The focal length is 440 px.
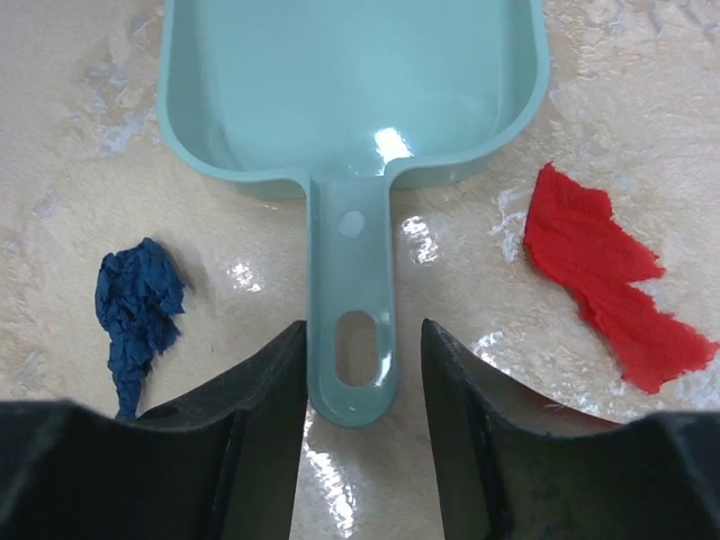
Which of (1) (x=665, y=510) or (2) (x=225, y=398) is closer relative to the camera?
(1) (x=665, y=510)

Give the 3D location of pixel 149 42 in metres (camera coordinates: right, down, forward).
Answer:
(-0.098, -0.104, 0.195)

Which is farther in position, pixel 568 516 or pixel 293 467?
pixel 293 467

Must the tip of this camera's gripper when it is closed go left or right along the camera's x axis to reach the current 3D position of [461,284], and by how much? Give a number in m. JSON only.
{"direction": "right", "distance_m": 0.037}

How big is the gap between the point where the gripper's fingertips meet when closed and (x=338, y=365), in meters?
0.028

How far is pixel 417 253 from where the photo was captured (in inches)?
6.77

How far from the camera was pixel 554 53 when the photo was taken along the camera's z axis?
17.3cm

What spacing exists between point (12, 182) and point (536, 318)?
231 mm

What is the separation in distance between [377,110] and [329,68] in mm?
28

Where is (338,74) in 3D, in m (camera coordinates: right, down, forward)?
(-0.013, -0.083, 0.181)

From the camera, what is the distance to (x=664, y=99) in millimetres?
166

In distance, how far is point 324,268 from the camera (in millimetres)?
150

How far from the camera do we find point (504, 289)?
167 millimetres

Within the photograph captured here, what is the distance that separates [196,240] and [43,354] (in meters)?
0.083

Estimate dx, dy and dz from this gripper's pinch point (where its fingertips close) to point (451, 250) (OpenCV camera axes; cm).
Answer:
(3.3, -2.8, 2.1)

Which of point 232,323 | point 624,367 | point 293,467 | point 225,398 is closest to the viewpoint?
point 225,398

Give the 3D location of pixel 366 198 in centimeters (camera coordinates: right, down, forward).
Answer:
(-0.1, -2.6, 15.0)

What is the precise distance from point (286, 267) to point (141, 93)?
10.3 cm

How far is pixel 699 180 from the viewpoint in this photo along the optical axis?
0.533 feet

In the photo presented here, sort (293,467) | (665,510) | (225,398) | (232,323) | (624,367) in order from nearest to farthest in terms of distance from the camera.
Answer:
(665,510)
(225,398)
(293,467)
(624,367)
(232,323)

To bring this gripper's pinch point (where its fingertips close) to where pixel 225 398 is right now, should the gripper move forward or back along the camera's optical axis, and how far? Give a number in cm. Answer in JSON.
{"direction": "back", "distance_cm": 6.7}

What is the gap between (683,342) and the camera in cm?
15.4

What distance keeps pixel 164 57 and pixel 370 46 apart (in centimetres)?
8.0

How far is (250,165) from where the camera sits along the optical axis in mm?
183

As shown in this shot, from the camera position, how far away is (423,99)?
0.577 ft

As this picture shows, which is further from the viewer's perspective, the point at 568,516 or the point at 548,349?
the point at 548,349

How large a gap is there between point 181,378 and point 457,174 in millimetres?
134
